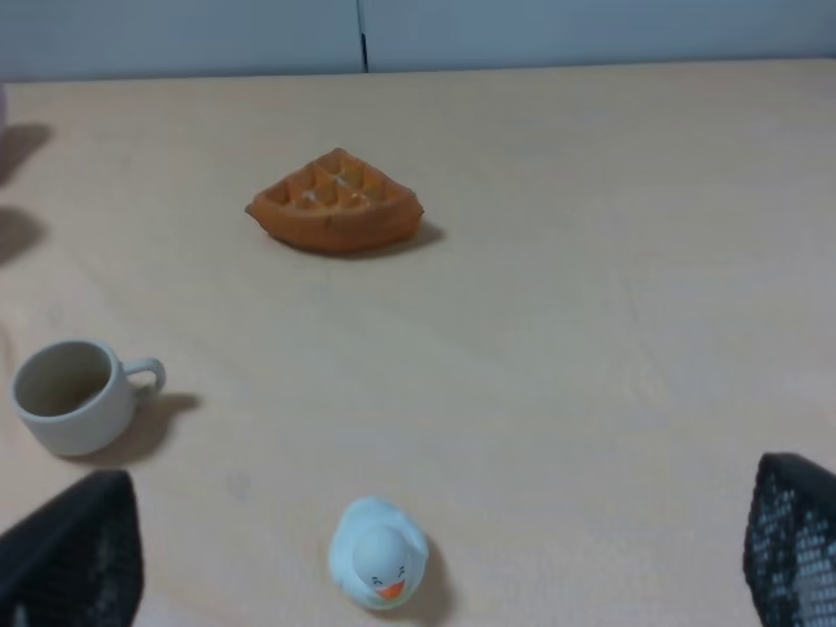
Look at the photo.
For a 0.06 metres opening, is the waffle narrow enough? no
